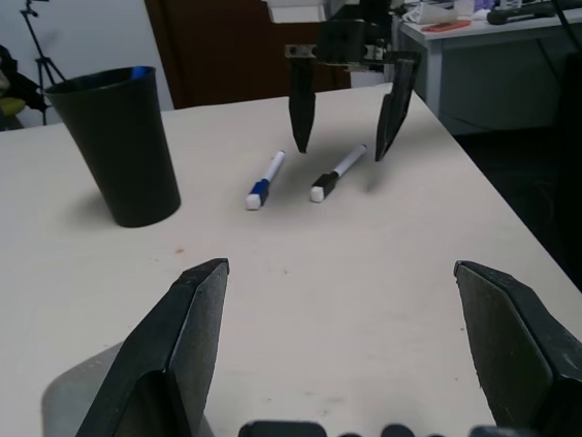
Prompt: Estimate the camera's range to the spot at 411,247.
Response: 26.9 cm

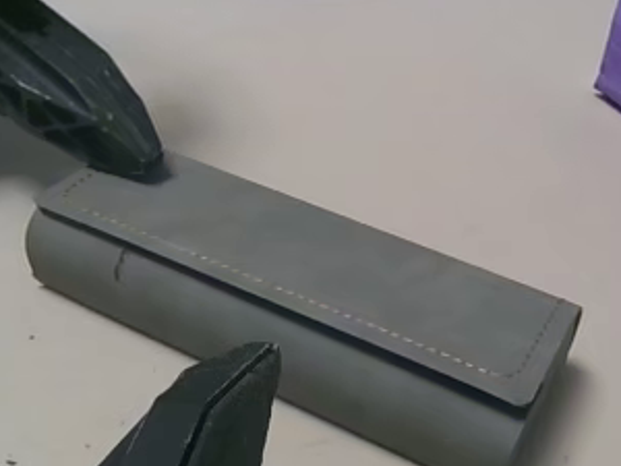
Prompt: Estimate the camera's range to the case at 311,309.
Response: 21.2 cm

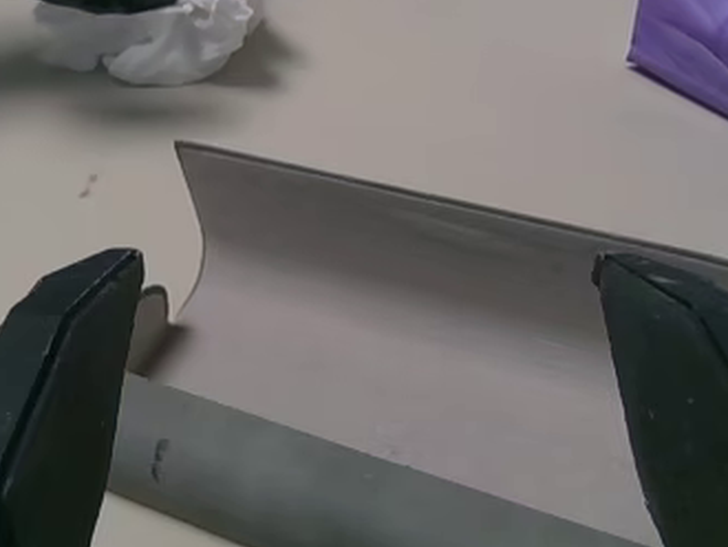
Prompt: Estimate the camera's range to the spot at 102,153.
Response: 32.3 cm

